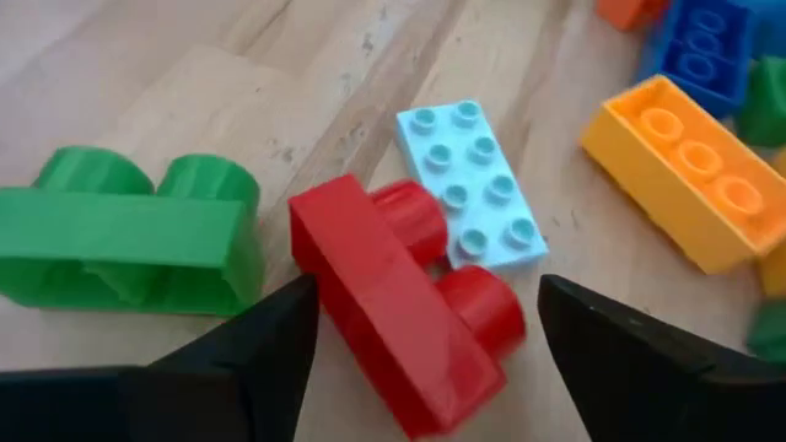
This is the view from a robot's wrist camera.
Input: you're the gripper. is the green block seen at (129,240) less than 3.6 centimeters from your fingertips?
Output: No.
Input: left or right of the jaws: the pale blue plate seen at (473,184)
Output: In the photo, the pale blue plate seen at (473,184) is found to the right of the gripper.
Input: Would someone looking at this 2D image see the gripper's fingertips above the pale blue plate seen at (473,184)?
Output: No.
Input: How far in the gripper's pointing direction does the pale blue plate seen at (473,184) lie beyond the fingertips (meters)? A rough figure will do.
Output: The fingertips would draw even with the pale blue plate seen at (473,184) after a forward move of 0.03 meters.
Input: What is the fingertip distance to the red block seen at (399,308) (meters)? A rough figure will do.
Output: The Euclidean distance from the gripper fingertips to the red block seen at (399,308) is 0.02 meters.
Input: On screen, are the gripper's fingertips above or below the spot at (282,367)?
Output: In the picture, the gripper's fingertips are above the spot at (282,367).
